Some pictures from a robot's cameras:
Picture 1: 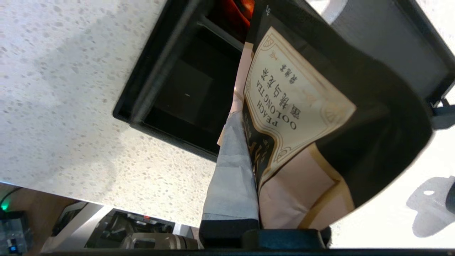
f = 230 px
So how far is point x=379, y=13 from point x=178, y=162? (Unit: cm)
Roughly 27.6 centimetres in a straight line.

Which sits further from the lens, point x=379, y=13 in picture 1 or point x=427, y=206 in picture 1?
Farther: point x=427, y=206 in picture 1

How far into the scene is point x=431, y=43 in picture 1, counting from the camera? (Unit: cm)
Approximately 29.3 centimetres.

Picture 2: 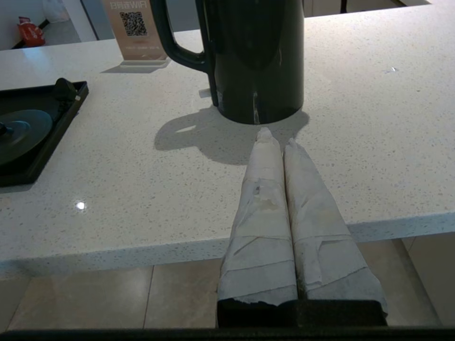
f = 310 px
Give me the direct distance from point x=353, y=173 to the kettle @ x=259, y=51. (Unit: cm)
It's about 18.7 centimetres.

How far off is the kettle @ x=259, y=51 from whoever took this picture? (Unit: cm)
Looks like 37.3 centimetres.

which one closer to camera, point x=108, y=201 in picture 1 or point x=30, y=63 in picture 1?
Point x=30, y=63 in picture 1 is nearer.

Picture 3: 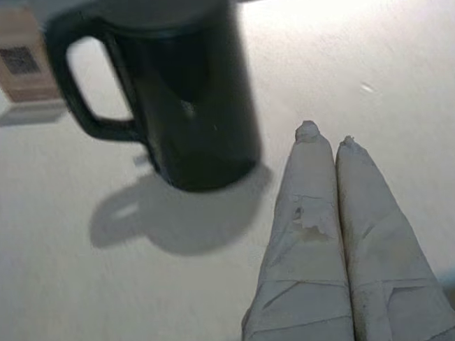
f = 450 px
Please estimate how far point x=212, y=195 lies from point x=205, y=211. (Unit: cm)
2.4 centimetres or so.

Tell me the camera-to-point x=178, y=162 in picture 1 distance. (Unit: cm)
Approximately 25.2 centimetres.

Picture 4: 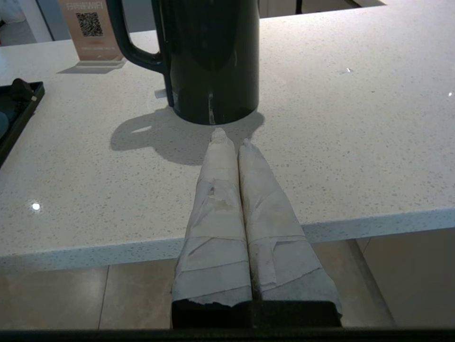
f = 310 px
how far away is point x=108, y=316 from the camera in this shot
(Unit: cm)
Maybe 106.6 centimetres.

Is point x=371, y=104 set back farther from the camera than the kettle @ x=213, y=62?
Yes.

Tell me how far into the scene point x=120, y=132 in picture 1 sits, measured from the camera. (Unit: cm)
Estimated at 22.0 centimetres.

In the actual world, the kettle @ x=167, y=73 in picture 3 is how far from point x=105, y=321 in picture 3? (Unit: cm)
That's roughly 25.3 centimetres.

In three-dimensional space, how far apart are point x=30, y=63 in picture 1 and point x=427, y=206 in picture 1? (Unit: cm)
Roughly 63.8 centimetres.

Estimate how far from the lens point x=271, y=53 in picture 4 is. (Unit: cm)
I'd estimate 60.1 centimetres.

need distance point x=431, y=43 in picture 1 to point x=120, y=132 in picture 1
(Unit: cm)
Close to 38.4 centimetres.

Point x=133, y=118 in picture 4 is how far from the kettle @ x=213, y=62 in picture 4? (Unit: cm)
I'd say 16.2 centimetres.

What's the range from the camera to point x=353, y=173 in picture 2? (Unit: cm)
Maybe 35.3 centimetres.

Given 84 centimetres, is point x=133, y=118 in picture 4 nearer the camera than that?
Yes.

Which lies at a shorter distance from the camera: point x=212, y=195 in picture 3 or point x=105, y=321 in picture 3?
Point x=105, y=321 in picture 3.

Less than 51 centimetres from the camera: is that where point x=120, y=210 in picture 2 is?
Yes.

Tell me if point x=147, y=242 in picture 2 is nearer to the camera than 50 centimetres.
Yes.

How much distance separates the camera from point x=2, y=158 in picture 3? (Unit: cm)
Estimated at 65.3 centimetres.

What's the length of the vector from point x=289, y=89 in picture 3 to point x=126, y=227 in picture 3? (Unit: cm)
It comes to 29.9 centimetres.

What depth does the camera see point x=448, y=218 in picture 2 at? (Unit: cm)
Approximately 30.1 centimetres.

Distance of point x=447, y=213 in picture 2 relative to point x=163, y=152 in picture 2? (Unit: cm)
Around 34.6 centimetres, point to point.

